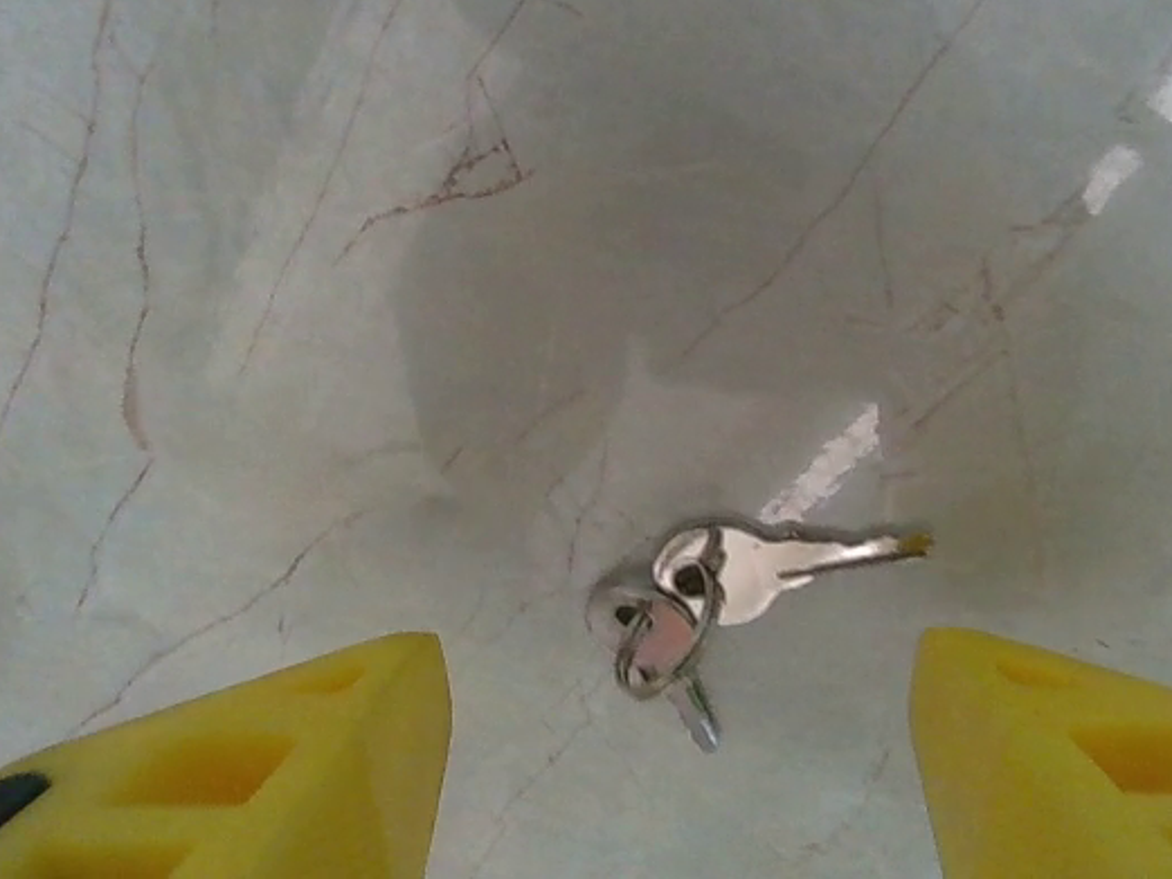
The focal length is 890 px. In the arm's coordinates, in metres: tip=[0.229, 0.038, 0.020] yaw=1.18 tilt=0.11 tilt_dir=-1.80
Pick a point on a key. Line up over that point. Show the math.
Key: pixel (797, 565)
Where the gripper would land: (685, 597)
Offset right in the picture: about 0.013 m
Offset up in the picture: about 0.005 m
Picture right, in the arm's axes = (cos(yaw), sin(yaw)) = (cos(1.18), sin(1.18)) = (0.381, 0.925)
Picture up, in the arm's axes = (-sin(yaw), cos(yaw)) = (-0.925, 0.381)
Move = offset right * picture right + offset up * picture up = 0.013 * (0.381, 0.925) + 0.005 * (-0.925, 0.381) = (0.000, 0.014) m
Goal = tip + move = (0.229, 0.038) + (0.000, 0.014) = (0.229, 0.052) m
Length of the move = sqrt(0.000^2 + 0.014^2) = 0.014 m
Lined up before the move (within 0.02 m)? 0.014 < 0.02, so yes
